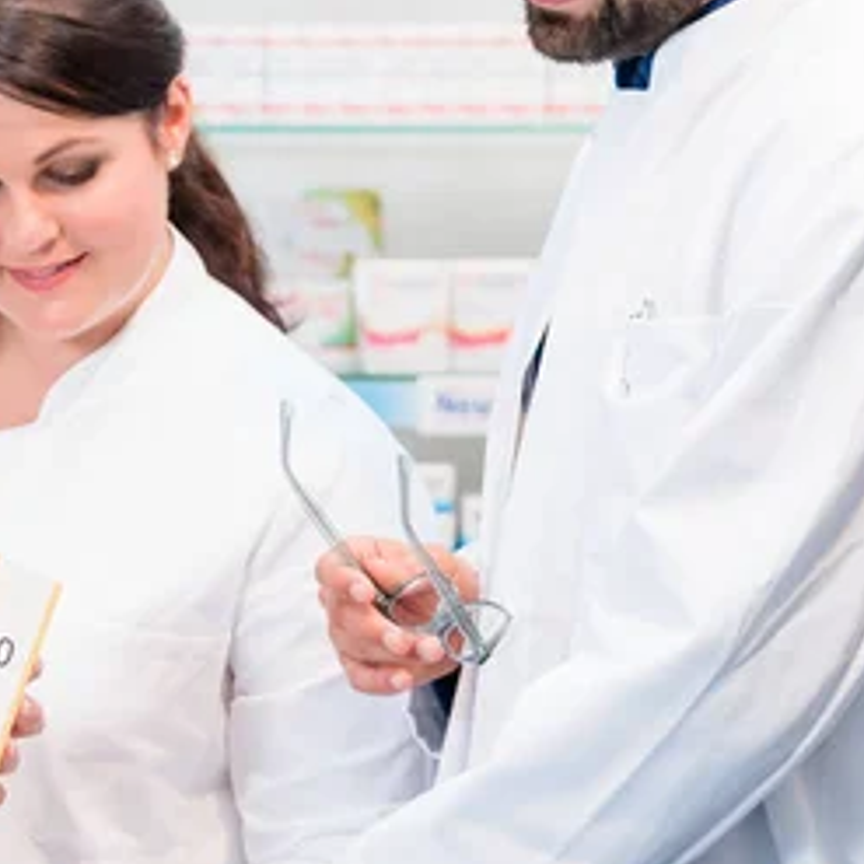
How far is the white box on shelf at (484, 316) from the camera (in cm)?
430.5
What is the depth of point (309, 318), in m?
4.324
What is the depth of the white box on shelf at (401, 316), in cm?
429.7
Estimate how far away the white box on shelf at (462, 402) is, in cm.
431.2
